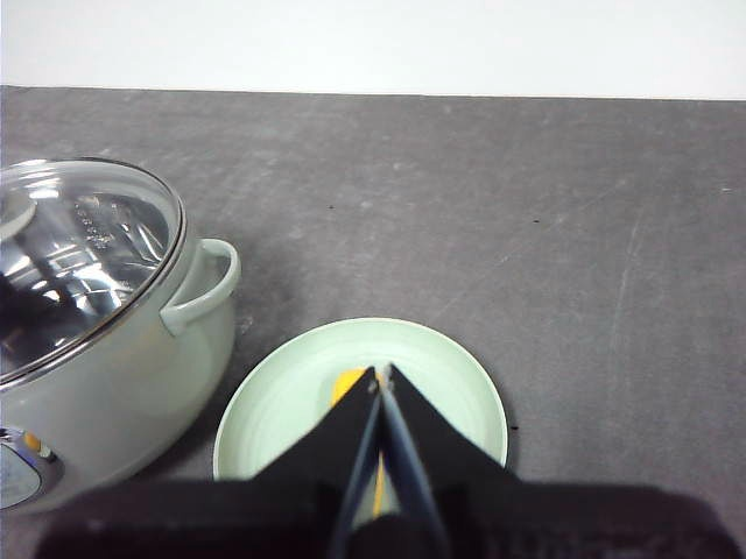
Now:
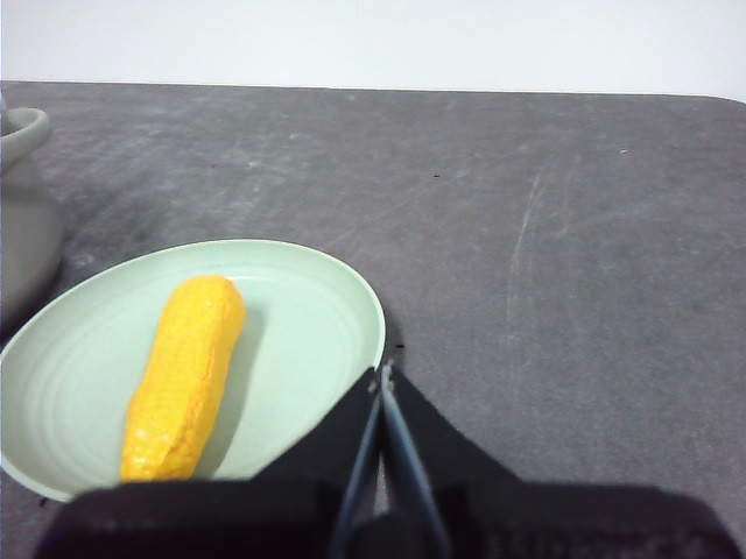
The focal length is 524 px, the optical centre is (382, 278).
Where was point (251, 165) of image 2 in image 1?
[364, 207]
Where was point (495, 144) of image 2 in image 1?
[594, 178]
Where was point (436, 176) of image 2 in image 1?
[536, 221]
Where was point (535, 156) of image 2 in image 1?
[634, 195]
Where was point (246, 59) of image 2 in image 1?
[345, 69]
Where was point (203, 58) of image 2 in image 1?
[304, 68]
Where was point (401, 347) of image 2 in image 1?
[515, 429]
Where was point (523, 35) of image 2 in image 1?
[626, 43]
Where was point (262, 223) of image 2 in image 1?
[384, 280]
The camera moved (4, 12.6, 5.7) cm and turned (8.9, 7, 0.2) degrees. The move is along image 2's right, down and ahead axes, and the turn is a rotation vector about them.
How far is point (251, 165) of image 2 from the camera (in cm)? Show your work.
Match in image 1: (364, 207)
Lens distortion: small
Corrected for the turn = (364, 207) rotated by (-8.9, -7, -0.2) degrees = (300, 289)
Parallax in y = 289 - 165 = 124 px
Pixels from centre = 289 - 278 = 11 px
Depth = (focal length * move down - pixels from centre * move ahead) / parallax = (524 * 12.6 - 11 * 5.7) / 124 = (6602.4 - 62.7) / 124 = 6539.7 / 124 = 52.7 cm
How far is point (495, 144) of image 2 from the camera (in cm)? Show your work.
Match in image 1: (594, 178)
Lens distortion: small
Corrected for the turn = (594, 178) rotated by (-8.9, -7, -0.2) degrees = (520, 262)
Parallax in y = 262 - 144 = 118 px
Pixels from centre = 262 - 278 = -16 px
Depth = (focal length * move down - pixels from centre * move ahead) / parallax = (524 * 12.6 - (-16) * 5.7) / 118 = (6602.4 - (-91.2)) / 118 = 6693.6 / 118 = 56.7 cm
